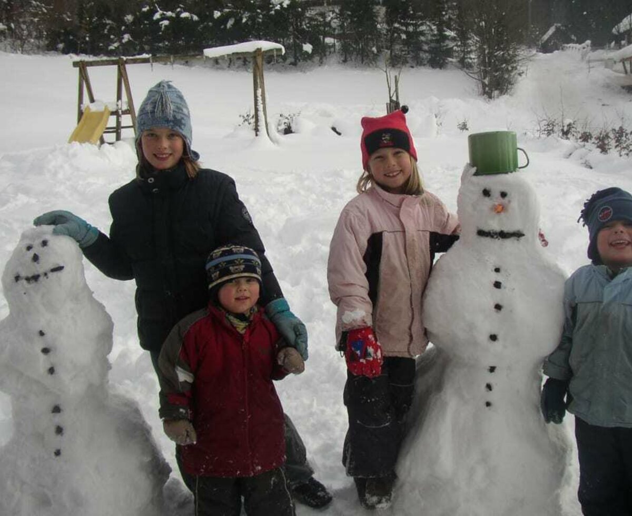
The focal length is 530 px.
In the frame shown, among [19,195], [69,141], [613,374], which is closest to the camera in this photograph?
[613,374]

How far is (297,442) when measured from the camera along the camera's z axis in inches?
90.7

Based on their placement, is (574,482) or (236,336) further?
(574,482)

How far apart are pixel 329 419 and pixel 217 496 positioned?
42.5 inches

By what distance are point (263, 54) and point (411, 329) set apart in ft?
31.5

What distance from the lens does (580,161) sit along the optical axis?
8.62m

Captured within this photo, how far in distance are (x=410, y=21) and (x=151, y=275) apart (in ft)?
82.6

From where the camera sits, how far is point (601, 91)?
20938 millimetres

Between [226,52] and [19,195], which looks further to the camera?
[226,52]

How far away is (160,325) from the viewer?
2000 mm

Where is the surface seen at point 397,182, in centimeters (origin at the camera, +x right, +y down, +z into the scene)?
(32, -30, 209)

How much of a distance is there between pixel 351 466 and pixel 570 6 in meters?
33.1

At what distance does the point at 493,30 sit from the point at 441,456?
21758mm

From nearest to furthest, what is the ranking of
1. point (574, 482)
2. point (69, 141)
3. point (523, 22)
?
point (574, 482) → point (69, 141) → point (523, 22)

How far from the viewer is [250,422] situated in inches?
73.5

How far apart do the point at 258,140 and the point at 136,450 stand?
8.80 meters

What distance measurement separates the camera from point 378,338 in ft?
6.72

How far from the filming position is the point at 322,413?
115 inches

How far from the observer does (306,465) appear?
232cm

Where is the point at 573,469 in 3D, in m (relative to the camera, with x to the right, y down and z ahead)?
(1.14, 0.94, 2.36)

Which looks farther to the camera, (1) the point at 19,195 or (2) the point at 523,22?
(2) the point at 523,22

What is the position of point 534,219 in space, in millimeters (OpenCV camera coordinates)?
(758, -132, 1844)

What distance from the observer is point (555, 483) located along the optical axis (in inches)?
75.8
